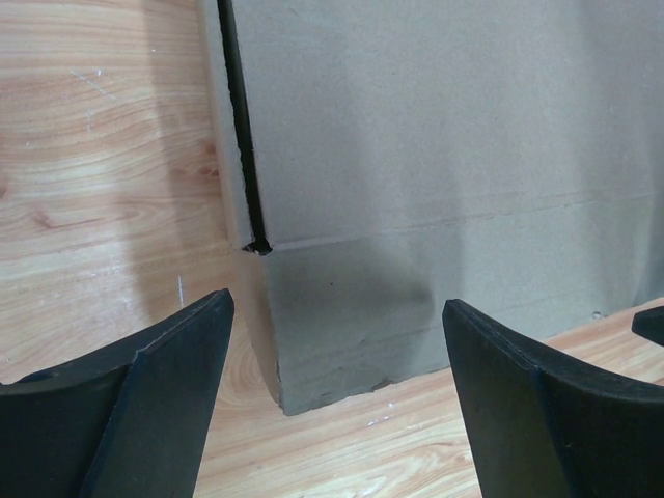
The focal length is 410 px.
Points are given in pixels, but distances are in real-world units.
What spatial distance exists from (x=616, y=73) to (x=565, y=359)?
16.8 cm

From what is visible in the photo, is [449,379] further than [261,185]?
Yes

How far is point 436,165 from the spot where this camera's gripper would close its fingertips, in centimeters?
6.3

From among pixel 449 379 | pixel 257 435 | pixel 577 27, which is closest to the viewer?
pixel 577 27

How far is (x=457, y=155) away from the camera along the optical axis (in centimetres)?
15.5

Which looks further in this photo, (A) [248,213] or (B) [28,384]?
(A) [248,213]

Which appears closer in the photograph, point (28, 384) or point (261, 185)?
point (28, 384)

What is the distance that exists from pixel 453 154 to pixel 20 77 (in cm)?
18.1

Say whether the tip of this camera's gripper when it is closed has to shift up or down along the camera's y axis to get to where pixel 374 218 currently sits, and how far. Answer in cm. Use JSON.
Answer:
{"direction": "up", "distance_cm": 3.0}

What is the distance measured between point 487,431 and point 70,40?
0.217m

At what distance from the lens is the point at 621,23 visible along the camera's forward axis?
0.190m

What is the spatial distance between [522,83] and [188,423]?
0.576ft

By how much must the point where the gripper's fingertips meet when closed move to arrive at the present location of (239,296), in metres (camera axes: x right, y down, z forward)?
(-0.049, 0.003, 0.053)

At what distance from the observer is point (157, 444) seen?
0.091 m

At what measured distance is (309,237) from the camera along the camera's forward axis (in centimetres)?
13.2

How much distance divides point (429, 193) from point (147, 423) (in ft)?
0.375

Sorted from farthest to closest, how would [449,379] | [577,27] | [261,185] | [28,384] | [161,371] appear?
[449,379] > [577,27] > [261,185] > [161,371] > [28,384]

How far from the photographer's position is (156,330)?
105 mm

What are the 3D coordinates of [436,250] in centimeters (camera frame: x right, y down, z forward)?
(3.6, -0.1, 15.1)

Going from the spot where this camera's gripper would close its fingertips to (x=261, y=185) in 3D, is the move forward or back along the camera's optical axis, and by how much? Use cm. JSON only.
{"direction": "back", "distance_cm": 2.3}

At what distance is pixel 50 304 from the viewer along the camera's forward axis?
17.5 centimetres

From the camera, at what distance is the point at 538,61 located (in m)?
0.170

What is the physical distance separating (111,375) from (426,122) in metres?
0.128

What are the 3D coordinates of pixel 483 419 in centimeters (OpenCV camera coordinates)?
(3.9, 4.4, 10.7)

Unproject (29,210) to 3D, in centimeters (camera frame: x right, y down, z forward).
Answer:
(-13.2, -1.8, 17.0)

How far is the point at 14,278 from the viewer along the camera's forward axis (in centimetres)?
17.0

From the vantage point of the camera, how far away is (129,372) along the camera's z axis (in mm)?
79
